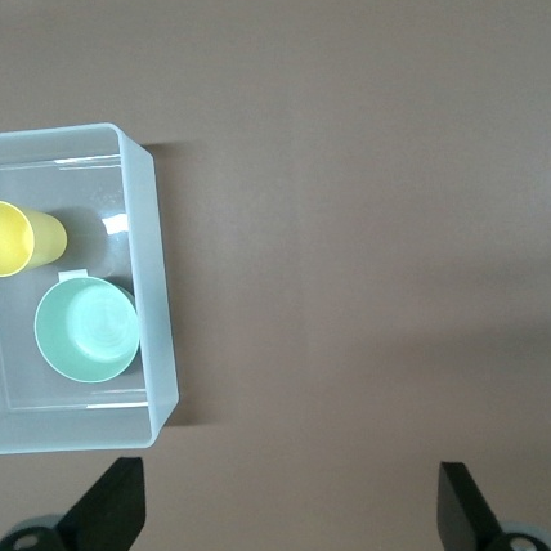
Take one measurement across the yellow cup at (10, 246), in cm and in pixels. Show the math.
Real span ~ 7.8 cm
Opposite edges: (2, 276), (22, 208)
Span in the image = sqrt((22 - 2)**2 + (276 - 208)**2) = 71 px
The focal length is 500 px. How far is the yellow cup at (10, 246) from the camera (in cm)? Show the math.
Distance from the camera = focal length * real span / span in the image = 500 * 7.8 / 71 = 54.9 cm
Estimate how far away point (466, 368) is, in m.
0.58
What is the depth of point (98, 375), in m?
0.57
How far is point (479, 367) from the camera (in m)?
0.58
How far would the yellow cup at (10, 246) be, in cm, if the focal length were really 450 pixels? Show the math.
Distance from the camera = focal length * real span / span in the image = 450 * 7.8 / 71 = 49.4 cm
